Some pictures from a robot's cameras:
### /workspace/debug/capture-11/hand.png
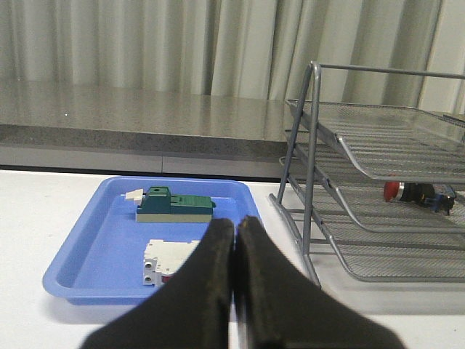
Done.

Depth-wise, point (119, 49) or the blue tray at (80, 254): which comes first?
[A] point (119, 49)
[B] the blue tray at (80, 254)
B

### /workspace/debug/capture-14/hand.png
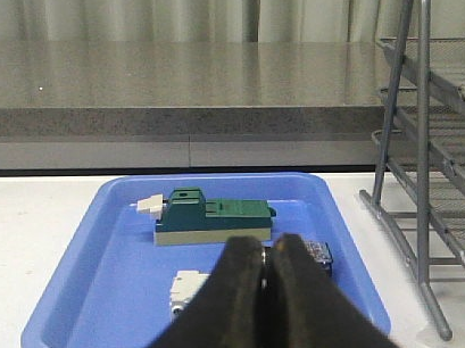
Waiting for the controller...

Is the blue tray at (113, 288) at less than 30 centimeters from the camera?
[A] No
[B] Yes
A

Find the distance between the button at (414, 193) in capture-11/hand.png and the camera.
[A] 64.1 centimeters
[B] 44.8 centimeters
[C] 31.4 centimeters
B

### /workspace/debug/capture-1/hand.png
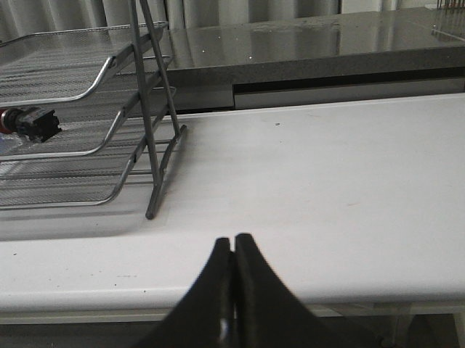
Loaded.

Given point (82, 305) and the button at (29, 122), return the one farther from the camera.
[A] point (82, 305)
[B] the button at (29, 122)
B

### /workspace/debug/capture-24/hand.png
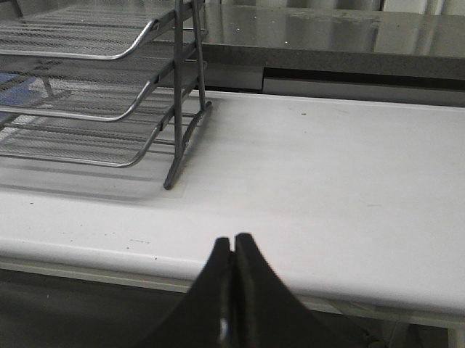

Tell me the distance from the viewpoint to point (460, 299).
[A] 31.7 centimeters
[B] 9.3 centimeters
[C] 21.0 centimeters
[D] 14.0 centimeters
A

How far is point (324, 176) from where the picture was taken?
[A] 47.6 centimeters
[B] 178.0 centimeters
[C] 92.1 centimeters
A

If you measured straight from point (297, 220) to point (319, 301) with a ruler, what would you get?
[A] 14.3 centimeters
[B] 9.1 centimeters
B

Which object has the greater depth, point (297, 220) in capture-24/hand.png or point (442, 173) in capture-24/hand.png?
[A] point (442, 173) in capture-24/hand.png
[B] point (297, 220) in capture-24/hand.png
A

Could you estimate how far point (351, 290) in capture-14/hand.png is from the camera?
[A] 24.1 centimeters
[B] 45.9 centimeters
B

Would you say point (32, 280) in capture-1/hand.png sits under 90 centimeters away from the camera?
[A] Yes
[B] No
A

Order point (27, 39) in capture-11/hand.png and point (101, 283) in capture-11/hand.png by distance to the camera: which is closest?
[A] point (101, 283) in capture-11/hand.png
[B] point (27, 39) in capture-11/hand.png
A

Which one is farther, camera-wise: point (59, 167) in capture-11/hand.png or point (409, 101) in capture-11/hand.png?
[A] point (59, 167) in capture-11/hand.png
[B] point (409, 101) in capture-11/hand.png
B

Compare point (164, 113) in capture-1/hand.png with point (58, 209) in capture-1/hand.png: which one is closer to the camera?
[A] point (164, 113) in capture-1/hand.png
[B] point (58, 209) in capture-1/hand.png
B

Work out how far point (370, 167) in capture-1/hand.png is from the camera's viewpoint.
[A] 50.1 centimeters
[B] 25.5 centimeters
A

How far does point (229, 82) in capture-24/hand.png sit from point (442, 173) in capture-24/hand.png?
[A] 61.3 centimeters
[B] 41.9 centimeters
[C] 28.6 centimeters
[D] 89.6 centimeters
B

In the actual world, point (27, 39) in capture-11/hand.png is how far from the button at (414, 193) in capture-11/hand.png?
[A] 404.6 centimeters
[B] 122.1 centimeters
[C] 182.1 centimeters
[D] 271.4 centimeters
B

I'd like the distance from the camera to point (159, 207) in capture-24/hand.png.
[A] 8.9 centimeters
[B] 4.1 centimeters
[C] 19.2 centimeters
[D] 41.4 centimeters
D

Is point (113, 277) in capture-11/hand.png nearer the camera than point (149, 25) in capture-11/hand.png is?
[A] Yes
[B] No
A

